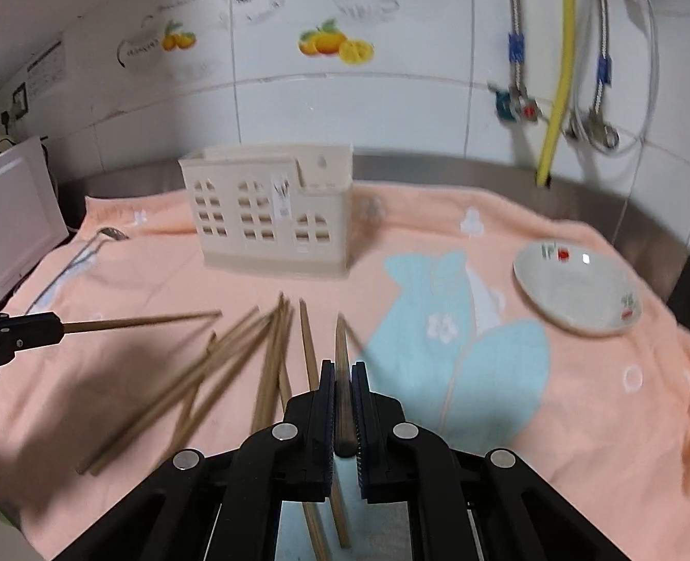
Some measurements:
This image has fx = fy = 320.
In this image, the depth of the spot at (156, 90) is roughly 381 millimetres.
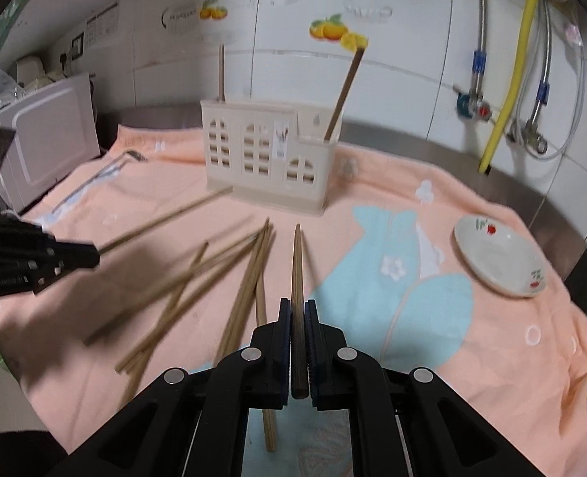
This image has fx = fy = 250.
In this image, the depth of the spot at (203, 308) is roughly 213 millimetres.
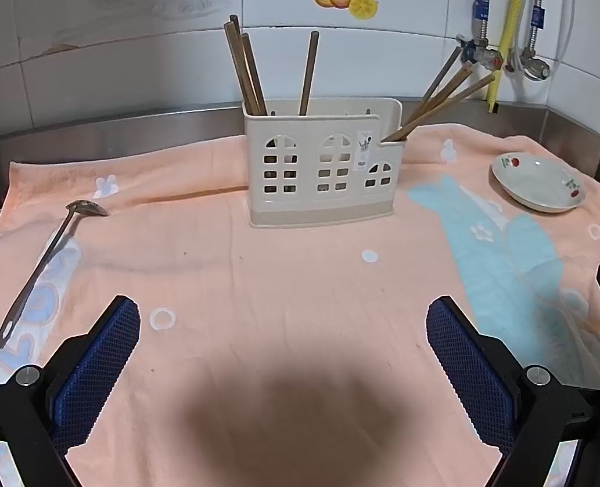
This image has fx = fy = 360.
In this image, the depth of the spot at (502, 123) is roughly 585 millimetres.
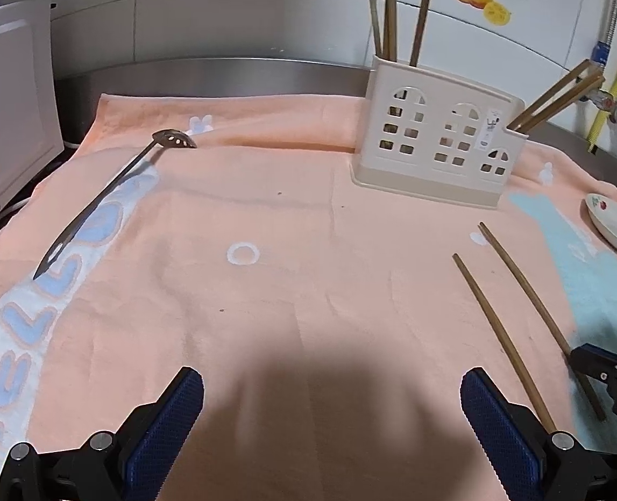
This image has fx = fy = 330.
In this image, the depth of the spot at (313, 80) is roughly 395 millimetres.
